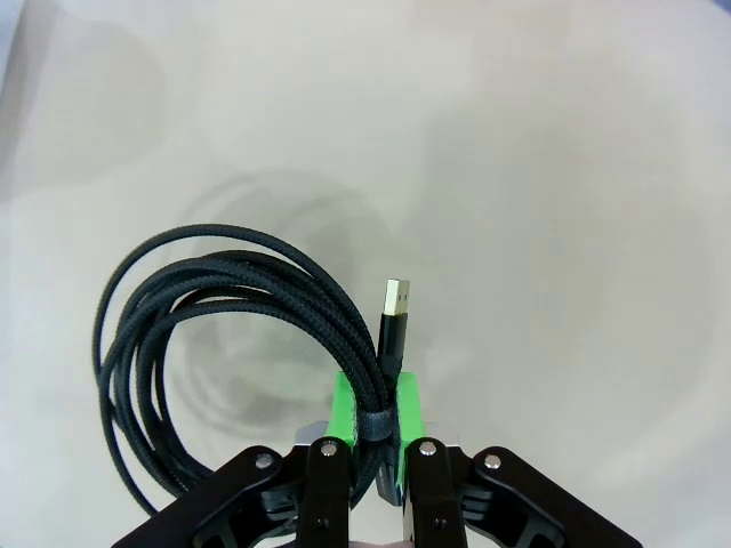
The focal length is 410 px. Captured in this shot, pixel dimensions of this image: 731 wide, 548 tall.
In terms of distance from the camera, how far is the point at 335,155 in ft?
0.57

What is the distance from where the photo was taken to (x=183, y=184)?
0.18 m

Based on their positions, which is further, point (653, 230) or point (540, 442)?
point (540, 442)

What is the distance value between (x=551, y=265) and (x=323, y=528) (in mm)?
152

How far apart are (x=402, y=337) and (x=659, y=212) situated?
151 millimetres

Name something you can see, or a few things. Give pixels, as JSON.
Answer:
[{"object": "coiled USB cable", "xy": [230, 344]}]

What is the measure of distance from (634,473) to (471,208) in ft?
0.64

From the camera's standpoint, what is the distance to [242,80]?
0.17 m

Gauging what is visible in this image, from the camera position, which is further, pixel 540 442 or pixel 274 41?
pixel 540 442

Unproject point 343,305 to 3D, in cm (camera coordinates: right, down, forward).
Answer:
(-0.8, 0.7, 13.6)

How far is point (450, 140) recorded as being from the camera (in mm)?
172

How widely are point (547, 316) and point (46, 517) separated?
41.1 cm

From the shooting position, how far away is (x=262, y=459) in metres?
0.10

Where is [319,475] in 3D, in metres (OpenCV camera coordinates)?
(-0.012, 0.046, 0.092)

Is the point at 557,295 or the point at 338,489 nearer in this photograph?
the point at 338,489

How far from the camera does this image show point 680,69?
0.16 metres

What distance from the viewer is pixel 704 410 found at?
192mm

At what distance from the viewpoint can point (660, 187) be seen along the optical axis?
17.0 centimetres
